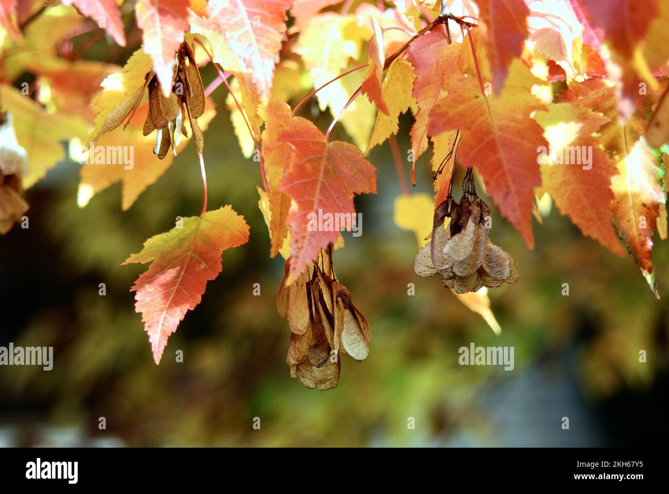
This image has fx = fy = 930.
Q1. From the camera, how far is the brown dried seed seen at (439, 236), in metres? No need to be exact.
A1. 0.31 metres

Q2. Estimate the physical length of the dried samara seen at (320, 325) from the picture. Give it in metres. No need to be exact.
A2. 0.05 metres

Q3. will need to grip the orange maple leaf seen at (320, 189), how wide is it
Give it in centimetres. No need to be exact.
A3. 3 centimetres

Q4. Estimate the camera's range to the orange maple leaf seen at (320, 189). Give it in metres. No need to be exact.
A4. 0.28 metres

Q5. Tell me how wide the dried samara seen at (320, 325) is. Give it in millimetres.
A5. 25 millimetres

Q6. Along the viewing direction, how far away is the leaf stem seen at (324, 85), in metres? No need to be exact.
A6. 0.33 metres

